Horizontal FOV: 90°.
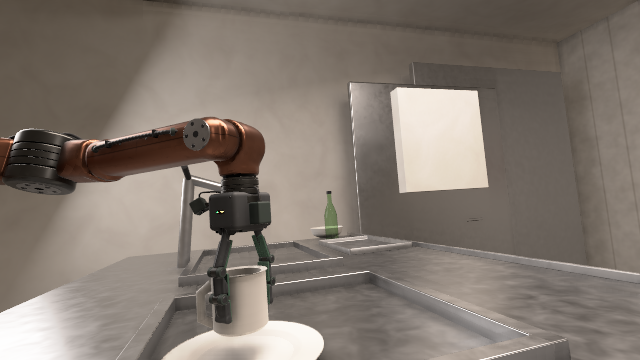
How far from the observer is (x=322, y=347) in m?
0.516

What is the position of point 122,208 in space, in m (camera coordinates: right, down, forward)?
(-1.709, 0.247, 2.798)

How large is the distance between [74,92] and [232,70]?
1.356m

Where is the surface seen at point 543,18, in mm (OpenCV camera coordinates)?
(2650, -1915, 3833)

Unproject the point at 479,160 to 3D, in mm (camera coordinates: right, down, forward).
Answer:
(1202, -147, 2435)

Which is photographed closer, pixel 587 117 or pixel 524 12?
pixel 524 12

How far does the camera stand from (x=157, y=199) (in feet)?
9.455

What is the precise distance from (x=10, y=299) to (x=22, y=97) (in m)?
1.623

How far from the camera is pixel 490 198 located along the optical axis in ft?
11.436

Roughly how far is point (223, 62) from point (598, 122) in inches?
178.19

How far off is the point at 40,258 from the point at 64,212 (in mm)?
393

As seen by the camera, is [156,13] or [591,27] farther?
[591,27]

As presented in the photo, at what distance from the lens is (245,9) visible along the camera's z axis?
10.704ft

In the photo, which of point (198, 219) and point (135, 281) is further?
point (198, 219)

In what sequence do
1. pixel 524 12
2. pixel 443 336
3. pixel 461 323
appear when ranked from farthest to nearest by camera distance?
pixel 524 12, pixel 461 323, pixel 443 336

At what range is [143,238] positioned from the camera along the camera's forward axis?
281.9 centimetres

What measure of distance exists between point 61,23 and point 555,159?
5264mm

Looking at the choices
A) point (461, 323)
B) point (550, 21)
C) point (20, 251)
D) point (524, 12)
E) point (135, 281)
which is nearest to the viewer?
point (461, 323)

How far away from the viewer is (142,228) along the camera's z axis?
9.269 ft

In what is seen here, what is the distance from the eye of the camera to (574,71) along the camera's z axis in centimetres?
427.9

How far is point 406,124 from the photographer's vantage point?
2.289 m

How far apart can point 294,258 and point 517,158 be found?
322.3 cm

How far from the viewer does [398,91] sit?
7.542 feet
